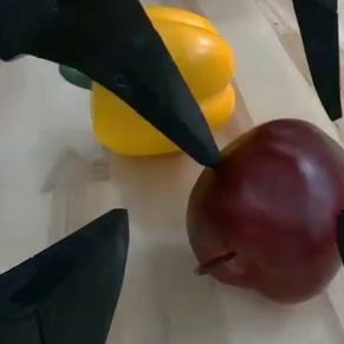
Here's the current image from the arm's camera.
Camera-to-point at (x=149, y=77) range? -> The z-distance from the camera to the point at (x=149, y=77) is 125 millimetres.
Along the viewing direction, how far away is the apple at (x=273, y=209)? -> The range from the camera to the apple at (x=273, y=209) is 129 millimetres.
100 millimetres: is the yellow pepper at (x=194, y=58) farther than that from the camera? Return a boolean. -> True
